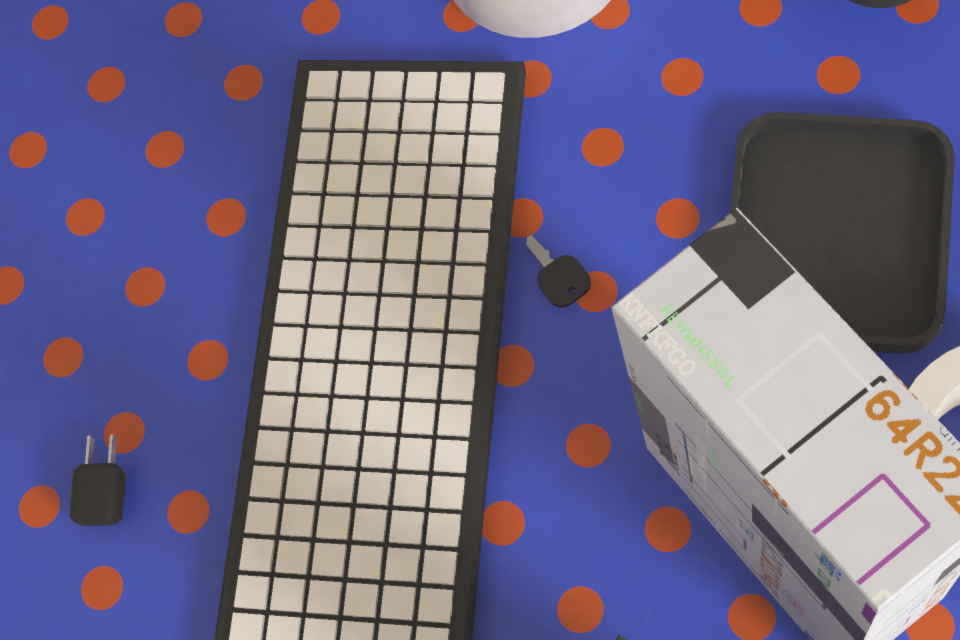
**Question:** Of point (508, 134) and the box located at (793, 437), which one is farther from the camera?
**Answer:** Point (508, 134).

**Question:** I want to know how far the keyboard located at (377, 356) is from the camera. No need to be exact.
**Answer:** 83 cm.

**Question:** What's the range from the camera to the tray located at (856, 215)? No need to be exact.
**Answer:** 83 cm.

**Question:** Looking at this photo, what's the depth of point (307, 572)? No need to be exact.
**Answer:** 80 cm.

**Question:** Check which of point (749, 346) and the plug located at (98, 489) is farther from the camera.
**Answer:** The plug located at (98, 489).

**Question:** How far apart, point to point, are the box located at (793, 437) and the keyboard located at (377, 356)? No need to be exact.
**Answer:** 31 cm.

